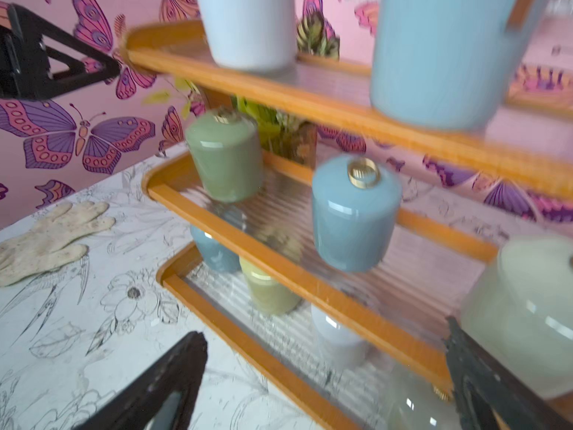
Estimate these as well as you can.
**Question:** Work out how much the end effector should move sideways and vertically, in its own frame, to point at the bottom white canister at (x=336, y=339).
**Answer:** Right 1.1 cm, then down 14.1 cm.

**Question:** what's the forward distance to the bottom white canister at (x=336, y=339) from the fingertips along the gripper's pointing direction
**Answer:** 10.8 cm.

